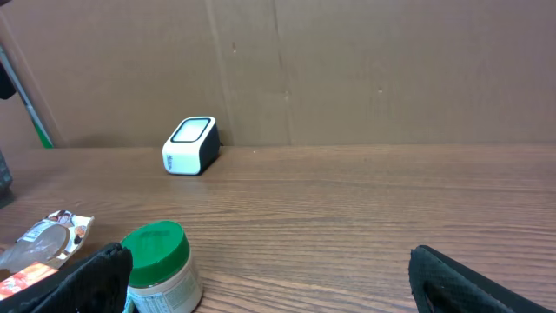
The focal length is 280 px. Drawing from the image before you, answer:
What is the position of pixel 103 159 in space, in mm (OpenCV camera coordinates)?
(-454, 12, 739)

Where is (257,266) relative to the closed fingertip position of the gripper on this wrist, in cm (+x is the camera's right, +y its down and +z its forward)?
(-2.2, 10.0, 24.5)

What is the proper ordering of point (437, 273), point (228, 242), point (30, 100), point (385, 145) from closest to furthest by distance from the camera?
point (437, 273) < point (228, 242) < point (385, 145) < point (30, 100)

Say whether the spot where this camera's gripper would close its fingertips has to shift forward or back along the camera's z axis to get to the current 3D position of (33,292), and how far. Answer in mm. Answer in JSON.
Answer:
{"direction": "back", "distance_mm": 34}

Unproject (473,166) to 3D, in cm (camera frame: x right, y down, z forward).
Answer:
(33.7, 1.9, 47.5)

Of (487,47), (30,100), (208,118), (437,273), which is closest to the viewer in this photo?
(437,273)

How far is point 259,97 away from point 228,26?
0.161m

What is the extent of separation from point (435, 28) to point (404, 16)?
58 mm

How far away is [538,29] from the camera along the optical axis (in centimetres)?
44.9

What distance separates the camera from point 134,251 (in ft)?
0.877

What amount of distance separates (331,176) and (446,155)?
0.222 metres

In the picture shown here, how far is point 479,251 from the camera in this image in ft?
1.037

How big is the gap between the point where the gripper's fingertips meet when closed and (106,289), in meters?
0.051

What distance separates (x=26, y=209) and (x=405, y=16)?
0.798 metres

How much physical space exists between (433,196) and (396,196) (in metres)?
0.051

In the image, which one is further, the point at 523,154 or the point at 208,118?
the point at 208,118

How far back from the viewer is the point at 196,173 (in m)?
0.577

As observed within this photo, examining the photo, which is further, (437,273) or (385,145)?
(385,145)

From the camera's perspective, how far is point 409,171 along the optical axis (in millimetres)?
488

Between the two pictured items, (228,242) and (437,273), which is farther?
(228,242)

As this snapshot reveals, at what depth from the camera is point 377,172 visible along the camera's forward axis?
0.499 m

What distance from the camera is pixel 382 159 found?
53.9 cm

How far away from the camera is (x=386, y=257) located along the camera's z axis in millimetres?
326

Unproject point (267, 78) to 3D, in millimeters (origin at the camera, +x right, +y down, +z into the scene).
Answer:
(-18, -166, 613)

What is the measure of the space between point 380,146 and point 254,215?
0.317 metres

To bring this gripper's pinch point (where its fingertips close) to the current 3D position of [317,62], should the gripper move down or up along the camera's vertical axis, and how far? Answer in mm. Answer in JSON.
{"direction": "up", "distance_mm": 222}

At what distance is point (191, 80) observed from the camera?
0.667 metres
